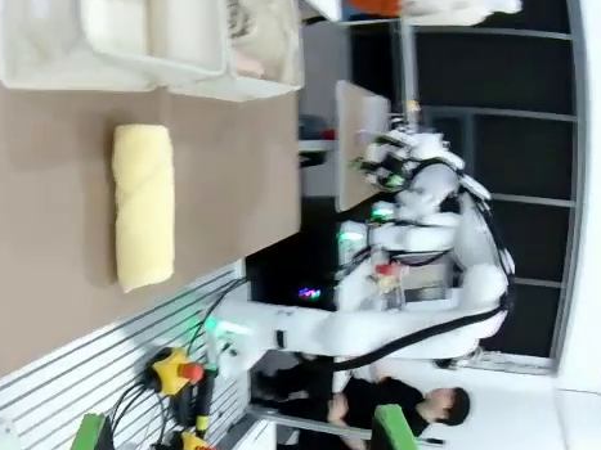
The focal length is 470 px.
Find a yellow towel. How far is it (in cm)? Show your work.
Location: (142, 207)
Endpoints: (141, 125), (147, 285)
Size in pixels = √((147 − 141)² + (285 − 125)²) = 160 px
True size ≈ 21.0 cm
Distance from the camera = focal length × true size ÷ size in pixels = 470 × 21.0 ÷ 160 = 61.7 cm
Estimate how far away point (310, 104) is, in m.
3.500
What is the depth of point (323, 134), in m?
2.355
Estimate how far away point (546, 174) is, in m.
3.600
